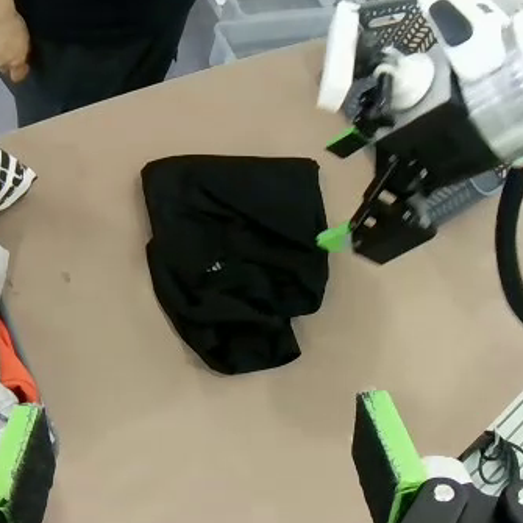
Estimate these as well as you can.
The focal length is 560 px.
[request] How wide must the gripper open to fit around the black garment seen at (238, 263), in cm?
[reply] 19.7 cm.
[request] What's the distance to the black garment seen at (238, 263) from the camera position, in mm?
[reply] 575 mm.
